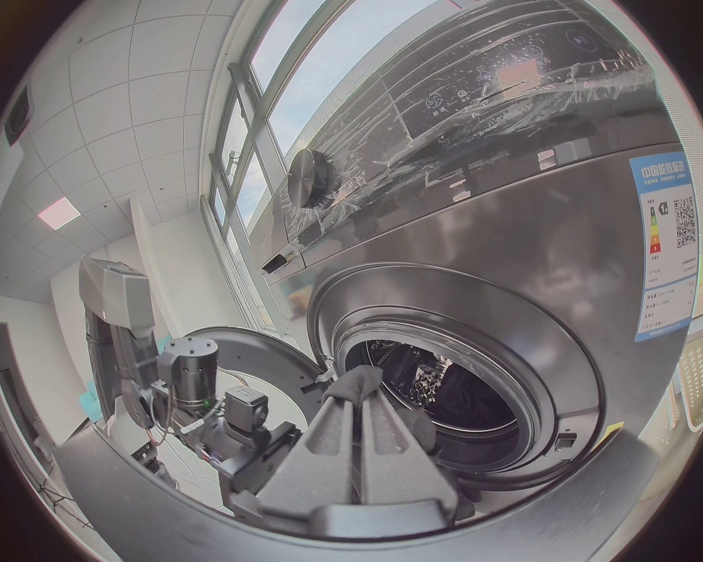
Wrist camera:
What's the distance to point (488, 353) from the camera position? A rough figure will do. Roughly 13 centimeters.
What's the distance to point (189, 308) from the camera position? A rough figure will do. Roughly 261 centimeters.
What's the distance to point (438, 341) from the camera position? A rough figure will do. Roughly 16 centimeters.
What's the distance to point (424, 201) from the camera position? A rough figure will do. Roughly 11 centimeters.
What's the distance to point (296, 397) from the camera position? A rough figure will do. Roughly 34 centimeters.
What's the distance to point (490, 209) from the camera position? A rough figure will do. Roughly 9 centimeters.
